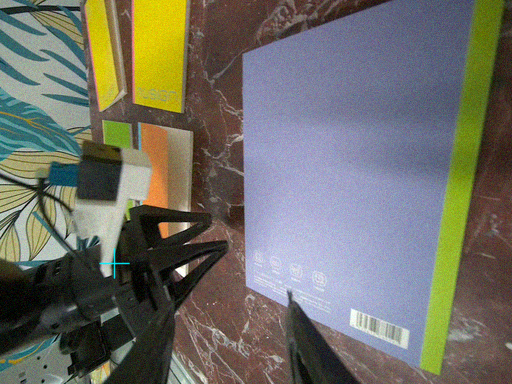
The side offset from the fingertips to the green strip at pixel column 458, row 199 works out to 130 millimetres right.
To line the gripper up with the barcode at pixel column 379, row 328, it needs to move 112 millimetres right.
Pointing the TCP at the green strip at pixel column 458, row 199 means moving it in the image up.
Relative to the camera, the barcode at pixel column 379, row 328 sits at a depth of 161 millimetres.
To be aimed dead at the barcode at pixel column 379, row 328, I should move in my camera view down.
